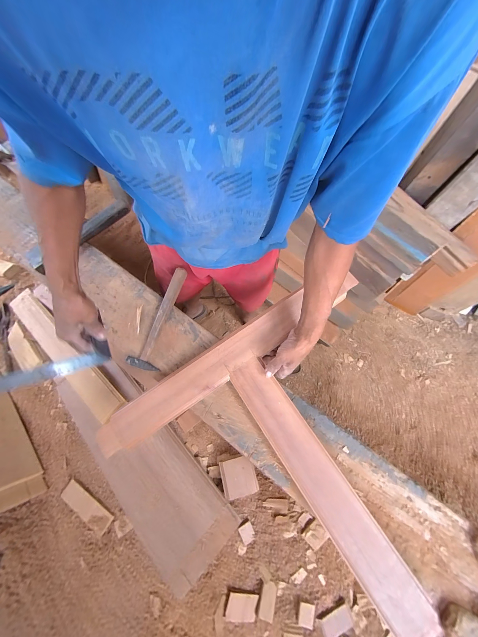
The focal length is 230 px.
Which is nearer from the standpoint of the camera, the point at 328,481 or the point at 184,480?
the point at 328,481

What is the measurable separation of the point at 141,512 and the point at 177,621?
22.1 centimetres

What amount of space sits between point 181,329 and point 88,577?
0.58m

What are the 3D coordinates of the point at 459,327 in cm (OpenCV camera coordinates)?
(121.5, 4.7, 125.0)

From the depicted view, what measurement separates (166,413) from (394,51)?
588 millimetres

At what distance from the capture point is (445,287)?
101.8 centimetres

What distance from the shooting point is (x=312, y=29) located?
149 mm

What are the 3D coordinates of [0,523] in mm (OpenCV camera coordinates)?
(-567, 488, 540)

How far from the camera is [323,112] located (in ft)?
0.62

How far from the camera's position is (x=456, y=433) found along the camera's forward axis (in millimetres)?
1111

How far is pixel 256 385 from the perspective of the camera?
1.676 feet

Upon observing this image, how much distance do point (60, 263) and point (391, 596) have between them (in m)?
0.82

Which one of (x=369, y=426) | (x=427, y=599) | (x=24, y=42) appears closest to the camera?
(x=24, y=42)

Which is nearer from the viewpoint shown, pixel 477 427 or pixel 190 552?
pixel 190 552

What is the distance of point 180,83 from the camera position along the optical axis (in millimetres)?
175

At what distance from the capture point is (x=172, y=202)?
303mm

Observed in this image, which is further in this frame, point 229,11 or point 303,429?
point 303,429

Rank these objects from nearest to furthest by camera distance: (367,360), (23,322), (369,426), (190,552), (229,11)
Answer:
1. (229,11)
2. (190,552)
3. (23,322)
4. (369,426)
5. (367,360)

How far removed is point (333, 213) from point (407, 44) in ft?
0.58

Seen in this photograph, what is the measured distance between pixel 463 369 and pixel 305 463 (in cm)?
129.7

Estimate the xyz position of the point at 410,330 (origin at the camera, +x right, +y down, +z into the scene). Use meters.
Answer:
(0.945, 0.064, 1.248)

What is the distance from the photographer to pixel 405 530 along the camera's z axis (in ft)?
1.49

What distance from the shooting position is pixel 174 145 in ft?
0.72
